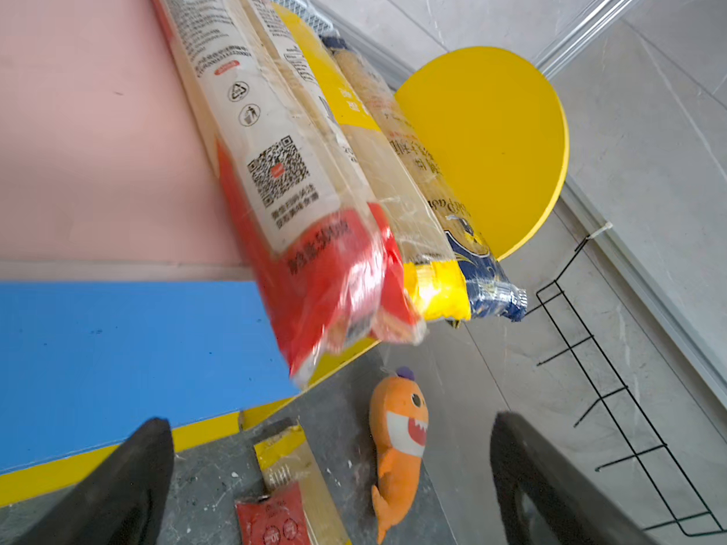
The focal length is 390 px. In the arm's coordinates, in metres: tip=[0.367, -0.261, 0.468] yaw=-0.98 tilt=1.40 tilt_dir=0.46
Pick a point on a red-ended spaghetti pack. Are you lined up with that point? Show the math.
Red-ended spaghetti pack: at (309, 234)
Going straight down, the gripper lands at: (230, 505)
Offset right in the picture: about -0.008 m (measured in the arm's xy plane; from this camera angle, the point appears right of the landing spot)
Offset up in the picture: about 0.068 m
Picture right, in the arm's axes = (cos(yaw), sin(yaw)) = (cos(-0.98), sin(-0.98)) = (0.557, -0.830)
Picture up, in the arm's axes = (-sin(yaw), cos(yaw)) = (0.830, 0.557)
Move = offset right * picture right + offset up * picture up = -0.008 * (0.557, -0.830) + 0.068 * (0.830, 0.557) = (0.052, 0.045) m
New position = tip + move = (0.367, -0.261) + (0.052, 0.045) = (0.419, -0.216) m
Distance to move = sqrt(0.052^2 + 0.045^2) = 0.069 m
Lined up (within 0.02 m)? 0.069 >= 0.02, so no
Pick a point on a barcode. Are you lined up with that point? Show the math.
Barcode: at (278, 171)
Going straight down, the gripper lands at: (230, 505)
Offset right in the picture: about -0.024 m (measured in the arm's xy plane; from this camera angle, the point appears right of the landing spot)
Offset up in the picture: about 0.094 m
Picture right, in the arm's axes = (cos(yaw), sin(yaw)) = (cos(-0.98), sin(-0.98)) = (0.557, -0.830)
Picture up, in the arm's axes = (-sin(yaw), cos(yaw)) = (0.830, 0.557)
Move = offset right * picture right + offset up * picture up = -0.024 * (0.557, -0.830) + 0.094 * (0.830, 0.557) = (0.065, 0.072) m
New position = tip + move = (0.367, -0.261) + (0.065, 0.072) = (0.432, -0.189) m
Distance to move = sqrt(0.065^2 + 0.072^2) = 0.097 m
Lined up (within 0.02 m)? 0.097 >= 0.02, so no
